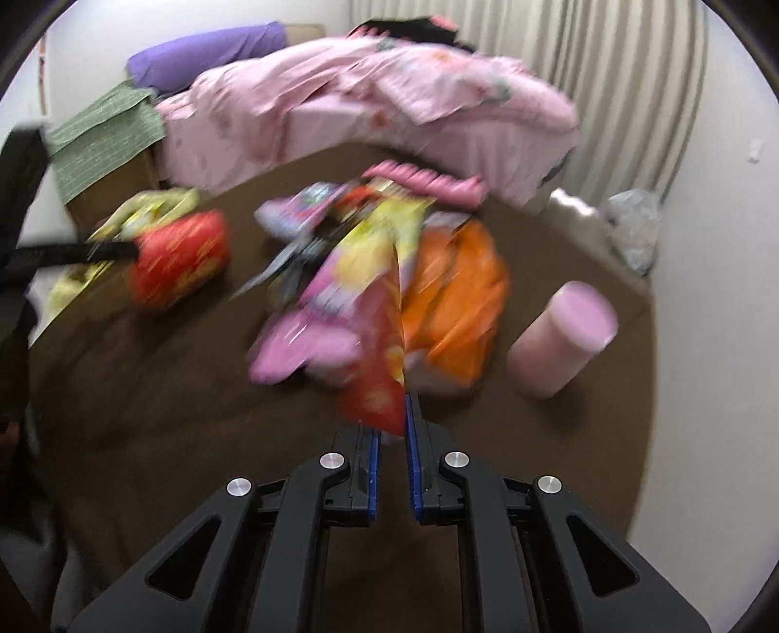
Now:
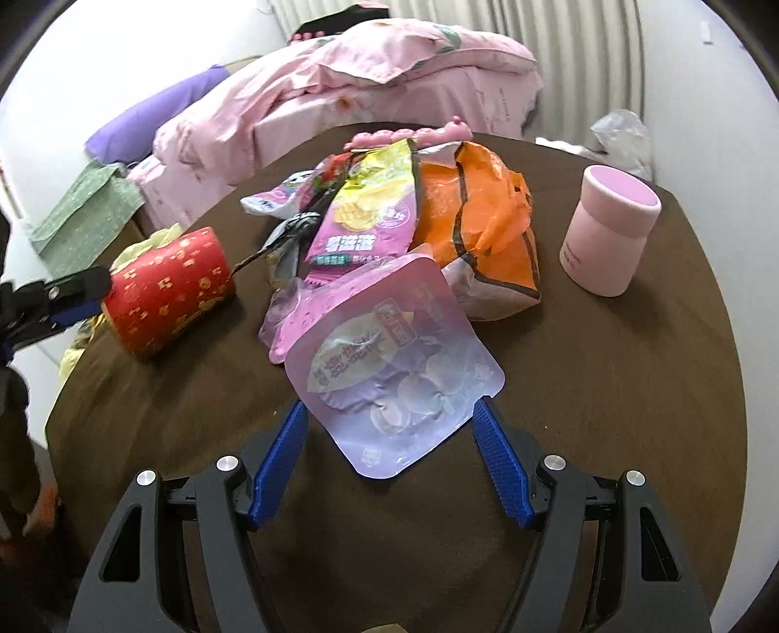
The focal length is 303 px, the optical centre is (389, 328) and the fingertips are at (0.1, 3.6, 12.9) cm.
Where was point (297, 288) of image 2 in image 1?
[287, 317]
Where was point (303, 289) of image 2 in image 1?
[292, 321]
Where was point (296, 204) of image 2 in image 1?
[306, 229]
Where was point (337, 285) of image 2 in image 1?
[320, 331]
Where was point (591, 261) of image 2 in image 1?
[530, 367]
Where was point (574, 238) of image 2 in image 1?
[523, 346]
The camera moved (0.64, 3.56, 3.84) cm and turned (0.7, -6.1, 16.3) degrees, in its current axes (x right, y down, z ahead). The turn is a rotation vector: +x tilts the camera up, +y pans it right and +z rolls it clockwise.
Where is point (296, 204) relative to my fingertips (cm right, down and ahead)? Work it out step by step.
Same point in image 1: (306, 229)
Lens distortion: too large to triangulate
Depth ≈ 20.4 cm
Right of the camera ≈ -6.9 cm
Down from the camera ≈ -9.2 cm
From the fingertips = (right, down, depth) - fingertips = (-6.9, -9.2, 20.4) - (0.1, 3.6, 12.9) = (-7.0, -12.8, 7.5) cm
Would closing now pinch that exact spot? no
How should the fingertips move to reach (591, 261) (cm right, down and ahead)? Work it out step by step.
Same point in image 1: (530, 367)
Lens distortion: too large to triangulate
Depth ≈ 14.1 cm
Right of the camera ≈ 11.5 cm
Down from the camera ≈ -3.8 cm
From the fingertips = (right, down, depth) - fingertips = (11.5, -3.8, 14.1) - (0.1, 3.6, 12.9) = (11.4, -7.4, 1.2) cm
Would closing now pinch that exact spot? no
